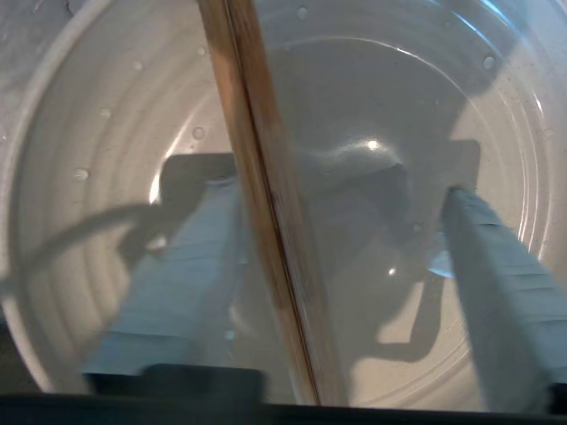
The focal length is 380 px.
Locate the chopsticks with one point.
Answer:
(267, 195)

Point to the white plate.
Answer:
(108, 117)

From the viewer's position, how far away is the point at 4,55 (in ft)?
1.007

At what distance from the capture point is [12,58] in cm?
30.8

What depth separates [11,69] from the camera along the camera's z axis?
31.0 centimetres

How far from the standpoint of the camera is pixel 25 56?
0.309 metres
